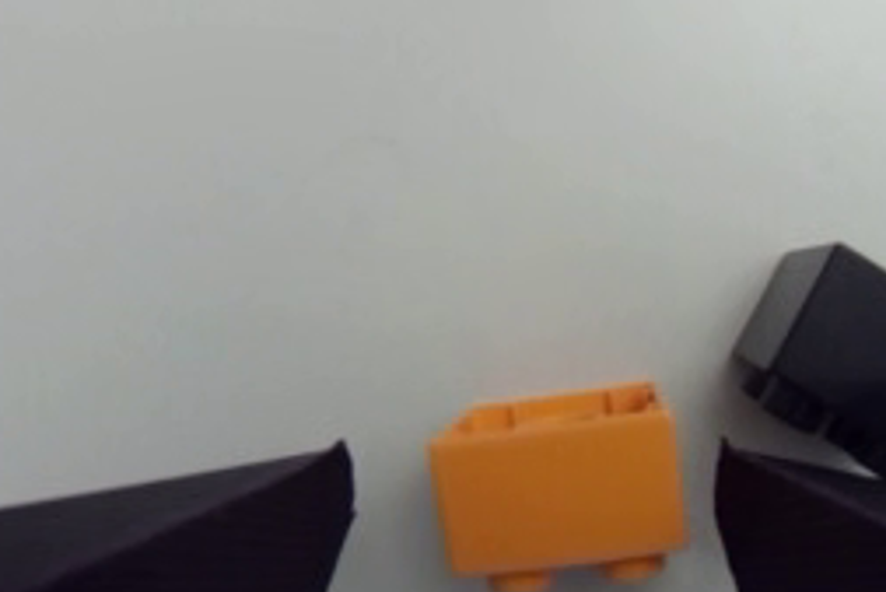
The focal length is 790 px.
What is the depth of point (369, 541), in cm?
13.2
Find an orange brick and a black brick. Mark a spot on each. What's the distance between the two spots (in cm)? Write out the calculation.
Orange brick: at (562, 492), depth ≈ 9.8 cm
Black brick: at (877, 362), depth ≈ 9.4 cm
Gap in the image plane ≈ 4.4 cm
Depth gap = 9.8 − 9.4 = 0.4 cm
Straight-line distance = √(gap in the image plane² + depth gap²) = √(4.4² + 0.4²) = 4.4 cm
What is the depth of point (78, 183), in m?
0.141
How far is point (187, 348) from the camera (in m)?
0.137
